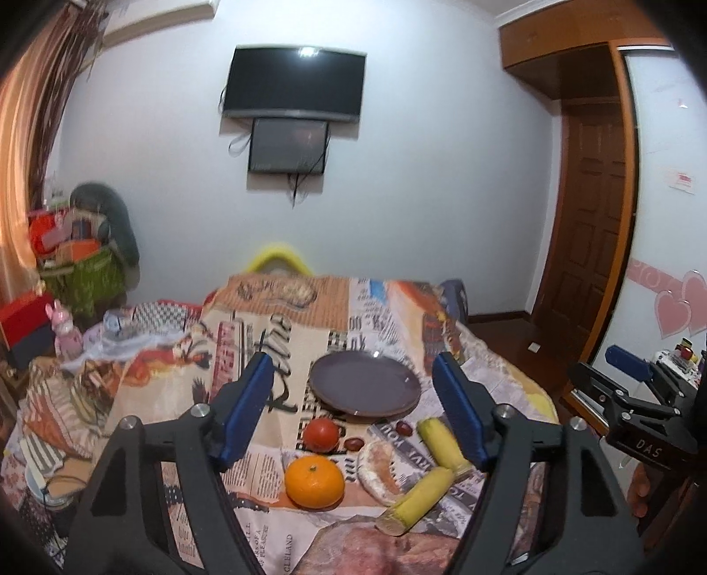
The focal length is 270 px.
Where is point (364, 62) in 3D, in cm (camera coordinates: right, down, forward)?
(5.6, -121.9, 112.5)

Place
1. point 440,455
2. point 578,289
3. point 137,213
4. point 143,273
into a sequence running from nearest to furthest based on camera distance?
1. point 440,455
2. point 137,213
3. point 143,273
4. point 578,289

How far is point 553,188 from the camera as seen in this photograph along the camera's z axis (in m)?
1.72

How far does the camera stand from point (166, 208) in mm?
1201

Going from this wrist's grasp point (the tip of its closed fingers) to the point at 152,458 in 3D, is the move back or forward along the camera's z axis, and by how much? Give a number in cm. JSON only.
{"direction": "back", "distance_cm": 7.5}

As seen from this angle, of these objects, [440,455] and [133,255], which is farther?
[133,255]

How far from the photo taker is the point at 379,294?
78.3 centimetres

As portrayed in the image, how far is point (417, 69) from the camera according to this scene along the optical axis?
1.25m

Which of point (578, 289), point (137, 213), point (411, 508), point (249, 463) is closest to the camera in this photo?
point (411, 508)

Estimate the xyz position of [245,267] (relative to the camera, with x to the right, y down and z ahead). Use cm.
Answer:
(-60.9, -9.4, 144.1)

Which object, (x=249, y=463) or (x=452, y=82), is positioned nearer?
(x=249, y=463)

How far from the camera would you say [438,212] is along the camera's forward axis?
1.61 m

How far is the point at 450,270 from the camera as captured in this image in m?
1.78

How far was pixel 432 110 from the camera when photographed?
1366mm

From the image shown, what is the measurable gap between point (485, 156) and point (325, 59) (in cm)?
119.1

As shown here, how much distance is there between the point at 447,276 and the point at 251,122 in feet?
5.09

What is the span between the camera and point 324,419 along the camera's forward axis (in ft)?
1.07

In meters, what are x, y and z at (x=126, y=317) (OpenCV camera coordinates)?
(-0.631, 0.091, 0.553)

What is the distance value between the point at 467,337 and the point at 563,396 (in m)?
1.02

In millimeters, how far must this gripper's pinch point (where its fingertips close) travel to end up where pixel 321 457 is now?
209

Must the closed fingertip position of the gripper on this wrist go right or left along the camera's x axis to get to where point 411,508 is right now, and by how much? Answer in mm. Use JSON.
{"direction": "right", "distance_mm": 59}

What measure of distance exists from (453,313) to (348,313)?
42.80 inches

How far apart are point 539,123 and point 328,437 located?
249.2cm

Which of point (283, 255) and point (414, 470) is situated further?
point (283, 255)

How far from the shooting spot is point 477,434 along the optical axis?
72 mm

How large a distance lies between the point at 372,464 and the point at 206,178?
4.819 ft

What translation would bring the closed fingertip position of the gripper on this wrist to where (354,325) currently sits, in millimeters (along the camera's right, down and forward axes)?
(-1, 63, 524)
